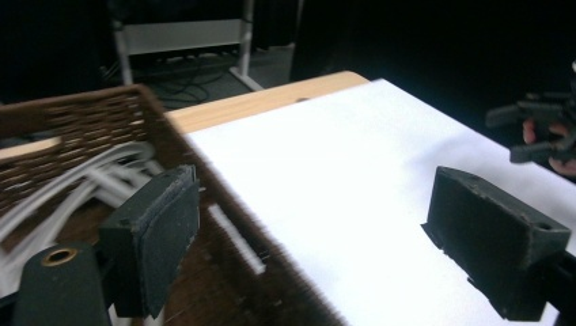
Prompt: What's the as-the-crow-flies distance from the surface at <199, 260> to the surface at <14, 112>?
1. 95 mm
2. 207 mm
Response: 2.

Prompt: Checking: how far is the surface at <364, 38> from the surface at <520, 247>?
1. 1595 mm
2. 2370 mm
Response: 1.

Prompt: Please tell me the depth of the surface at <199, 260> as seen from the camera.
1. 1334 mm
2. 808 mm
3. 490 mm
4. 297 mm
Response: 4.

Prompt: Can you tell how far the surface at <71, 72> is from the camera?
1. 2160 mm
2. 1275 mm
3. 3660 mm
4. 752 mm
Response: 2.

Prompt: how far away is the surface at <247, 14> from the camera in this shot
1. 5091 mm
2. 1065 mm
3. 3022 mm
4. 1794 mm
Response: 4.

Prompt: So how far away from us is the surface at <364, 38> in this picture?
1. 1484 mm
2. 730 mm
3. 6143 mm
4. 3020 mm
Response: 1.

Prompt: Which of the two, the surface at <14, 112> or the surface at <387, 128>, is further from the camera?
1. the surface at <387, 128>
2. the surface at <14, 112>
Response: 1.

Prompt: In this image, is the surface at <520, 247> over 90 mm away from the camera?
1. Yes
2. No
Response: 2.

